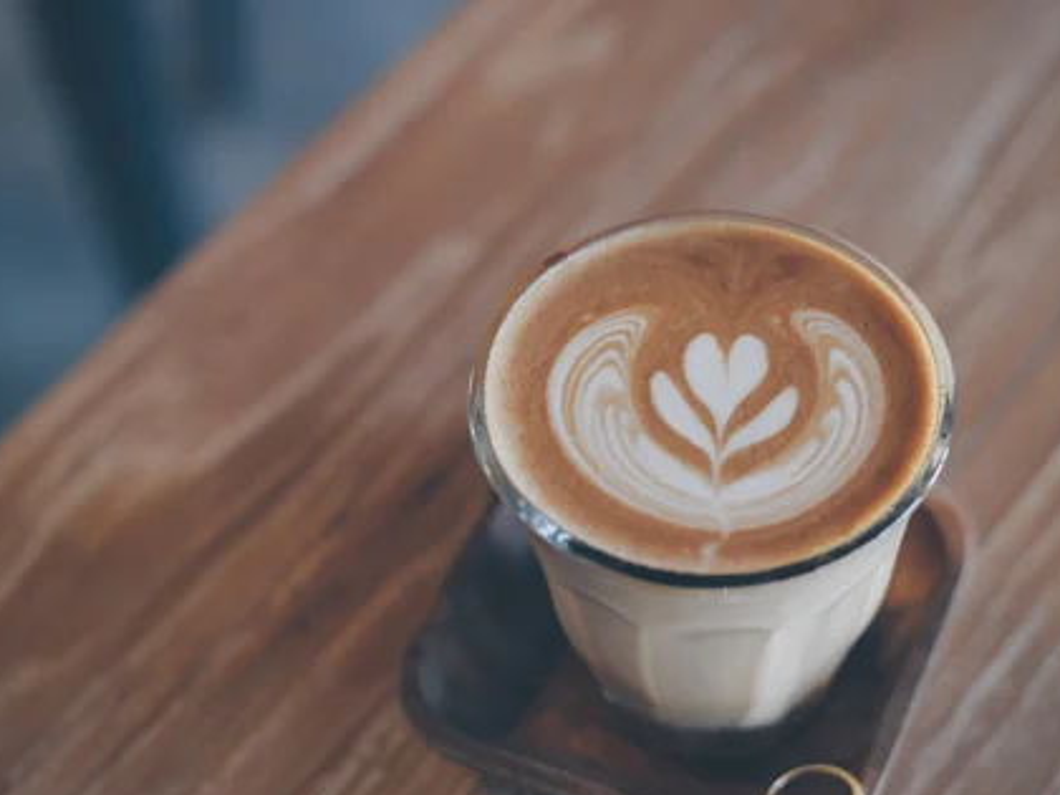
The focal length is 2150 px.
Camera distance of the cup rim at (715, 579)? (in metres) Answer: About 0.388 metres.
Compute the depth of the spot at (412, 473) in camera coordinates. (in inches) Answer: About 19.1 inches.
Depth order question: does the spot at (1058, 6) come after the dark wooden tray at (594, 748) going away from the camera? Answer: Yep.
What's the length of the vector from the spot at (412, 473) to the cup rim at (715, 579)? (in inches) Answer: About 4.6 inches.
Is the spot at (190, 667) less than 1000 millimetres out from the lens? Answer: Yep.
